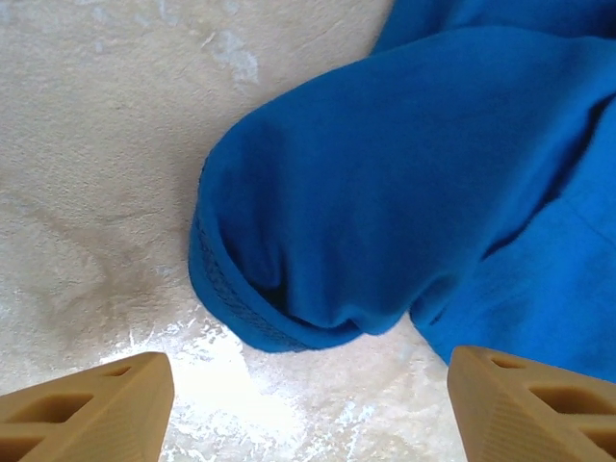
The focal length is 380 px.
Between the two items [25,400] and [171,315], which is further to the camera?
[171,315]

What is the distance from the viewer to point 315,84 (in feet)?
0.35

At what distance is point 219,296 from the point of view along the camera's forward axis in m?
0.11

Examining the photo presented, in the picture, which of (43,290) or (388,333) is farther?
(388,333)

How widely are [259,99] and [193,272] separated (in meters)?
0.05

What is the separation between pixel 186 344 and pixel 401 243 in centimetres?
7.4

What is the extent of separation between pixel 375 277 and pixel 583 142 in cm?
9.6

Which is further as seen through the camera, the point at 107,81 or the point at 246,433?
the point at 246,433

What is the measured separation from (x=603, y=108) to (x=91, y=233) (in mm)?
172

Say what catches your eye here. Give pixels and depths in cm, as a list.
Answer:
- sleeve (319, 222): 11.2 cm

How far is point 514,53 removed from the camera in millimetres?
121

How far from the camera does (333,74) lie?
10.8cm

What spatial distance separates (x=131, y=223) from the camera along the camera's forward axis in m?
0.10

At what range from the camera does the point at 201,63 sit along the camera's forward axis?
0.323 feet

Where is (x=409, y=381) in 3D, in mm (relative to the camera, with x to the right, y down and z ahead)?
(43, 62, 151)

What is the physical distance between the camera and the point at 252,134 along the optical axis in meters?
0.10

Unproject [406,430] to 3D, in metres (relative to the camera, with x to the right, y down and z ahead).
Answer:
(0.043, 0.085, 0.157)

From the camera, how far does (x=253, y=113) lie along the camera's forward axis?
103 millimetres
